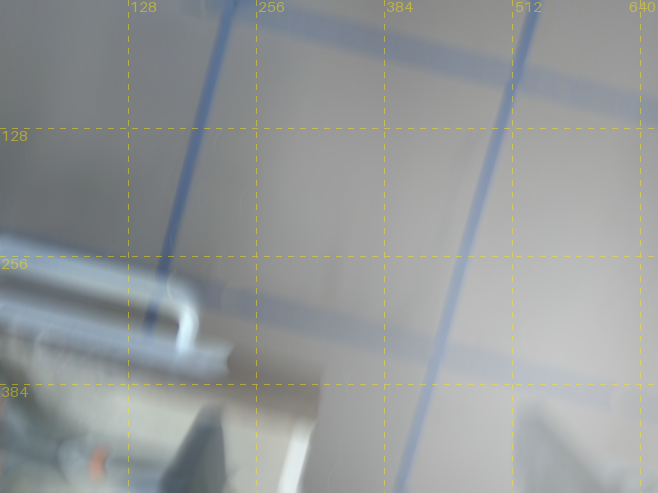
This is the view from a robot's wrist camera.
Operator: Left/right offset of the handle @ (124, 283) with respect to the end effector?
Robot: left: 12.3 centimeters
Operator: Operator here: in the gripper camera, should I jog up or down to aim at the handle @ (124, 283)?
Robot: up
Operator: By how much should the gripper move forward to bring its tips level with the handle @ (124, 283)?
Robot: 9.5 centimeters
